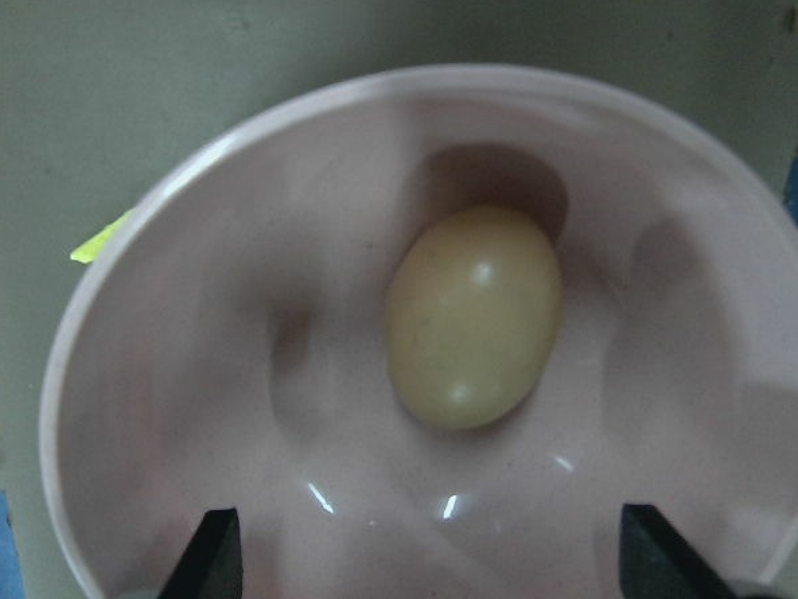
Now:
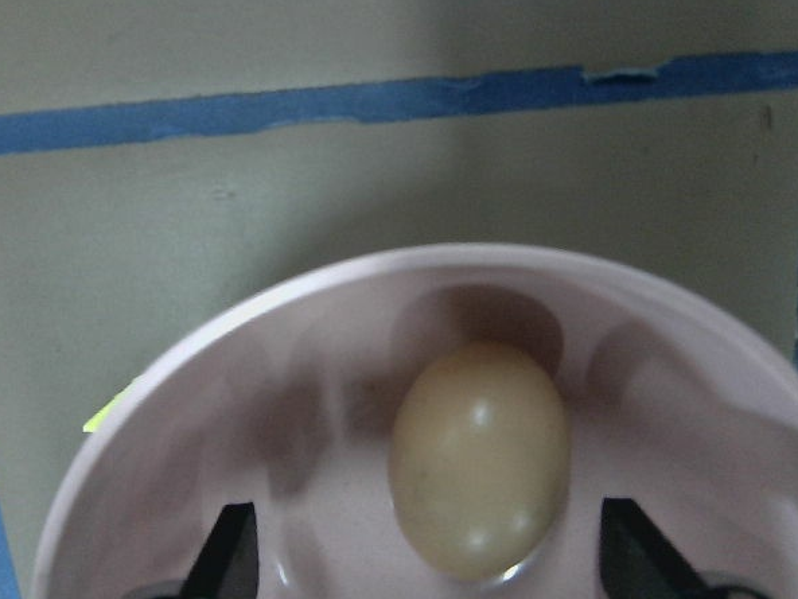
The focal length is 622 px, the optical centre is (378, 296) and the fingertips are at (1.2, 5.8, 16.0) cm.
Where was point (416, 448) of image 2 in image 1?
[420, 298]
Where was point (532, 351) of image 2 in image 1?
[536, 218]
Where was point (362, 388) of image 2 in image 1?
[361, 245]
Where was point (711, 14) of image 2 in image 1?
out of view
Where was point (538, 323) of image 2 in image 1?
[546, 193]
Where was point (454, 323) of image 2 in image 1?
[461, 186]
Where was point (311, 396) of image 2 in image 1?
[310, 247]
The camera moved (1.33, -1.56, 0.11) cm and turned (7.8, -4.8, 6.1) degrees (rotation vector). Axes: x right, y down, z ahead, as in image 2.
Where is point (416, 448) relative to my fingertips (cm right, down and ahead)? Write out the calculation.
Match in image 1: (420, 298)
Lens distortion: small
With the camera's turn undone = (420, 298) rotated by (-7.8, 4.8, -6.1) degrees = (478, 376)
Disparity in y = 376 - 448 = -72 px
Pixels from centre = 376 - 296 = 80 px
Depth = (focal length * move down - pixels from centre * move ahead) / disparity = (622 * (-1.56) - 80 * 0.11) / (-72) = (-970.32 - 8.8) / (-72) = -979.12 / (-72) = 13.6 cm
Right of the camera = (x - centre x) * depth / focal length = (416 - 378) * 13.6 / 622 = 0.8 cm
Down from the camera = (y - centre y) * depth / focal length = (448 - 296) * 13.6 / 622 = 3.3 cm
Offset = (right, down, depth) - fingertips = (0.8, 3.3, 13.6) - (1.2, 5.8, 16.0) = (-0.4, -2.5, -2.4) cm
If I closed now, would that point be between the fingertips? no
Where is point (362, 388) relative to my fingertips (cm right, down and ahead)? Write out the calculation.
Match in image 1: (361, 245)
Lens distortion: small
With the camera's turn undone = (361, 245) rotated by (-7.8, 4.8, -6.1) degrees = (412, 329)
Disparity in y = 329 - 388 = -59 px
Pixels from centre = 329 - 296 = 33 px
Depth = (focal length * move down - pixels from centre * move ahead) / disparity = (622 * (-1.56) - 33 * 0.11) / (-59) = (-970.32 - 3.63) / (-59) = -973.95 / (-59) = 16.5 cm
Right of the camera = (x - centre x) * depth / focal length = (362 - 378) * 16.5 / 622 = -0.4 cm
Down from the camera = (y - centre y) * depth / focal length = (388 - 296) * 16.5 / 622 = 2.4 cm
Offset = (right, down, depth) - fingertips = (-0.4, 2.4, 16.5) - (1.2, 5.8, 16.0) = (-1.6, -3.4, 0.5) cm
If I closed now, would that point be between the fingertips? no
